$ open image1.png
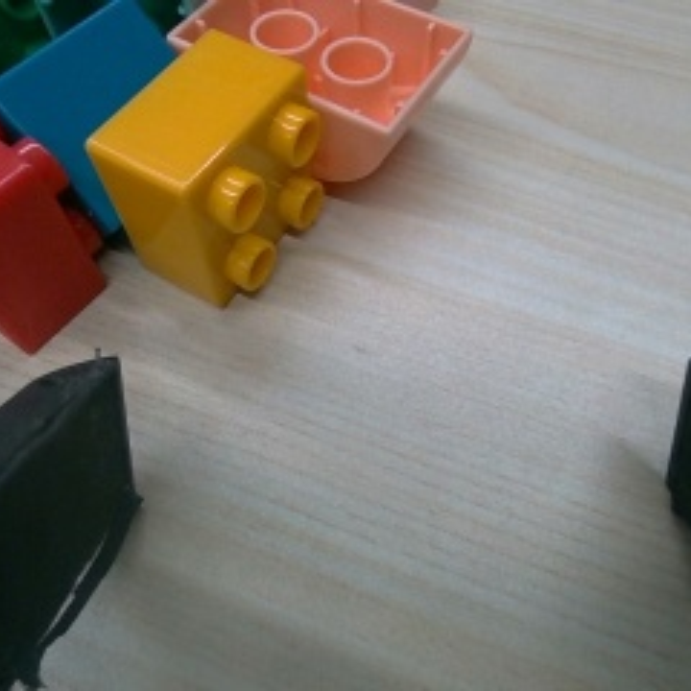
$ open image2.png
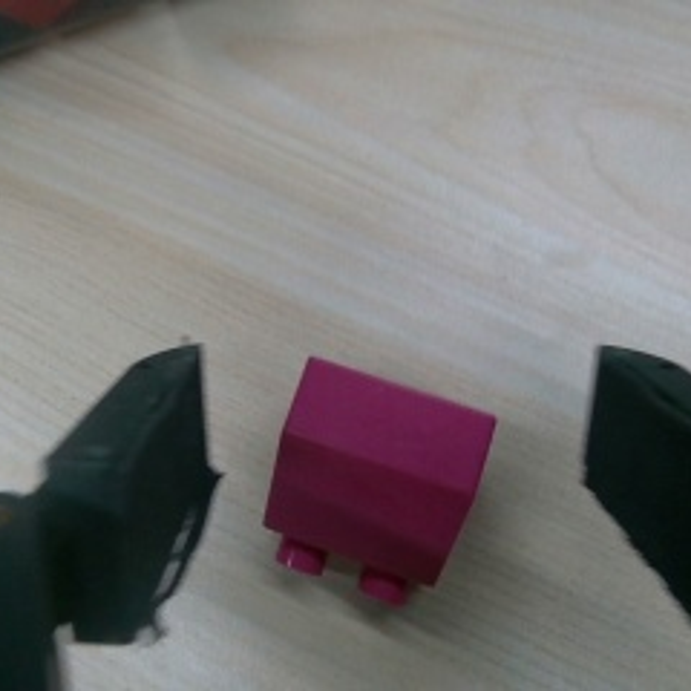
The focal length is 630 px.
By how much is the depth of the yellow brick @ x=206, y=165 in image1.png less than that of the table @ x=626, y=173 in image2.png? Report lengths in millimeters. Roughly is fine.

56 millimeters

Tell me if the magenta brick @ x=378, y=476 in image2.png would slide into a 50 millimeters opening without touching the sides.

Yes

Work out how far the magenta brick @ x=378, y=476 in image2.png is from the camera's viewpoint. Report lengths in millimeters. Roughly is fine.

About 103 millimeters

